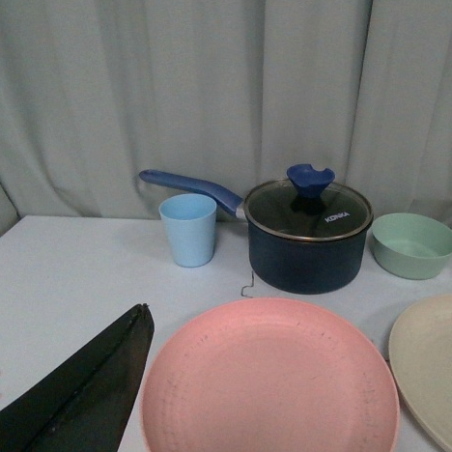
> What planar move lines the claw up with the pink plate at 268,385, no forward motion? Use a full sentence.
The horizontal and vertical correction to target the pink plate at 268,385 is 0.006 m to the left and 0.252 m down.
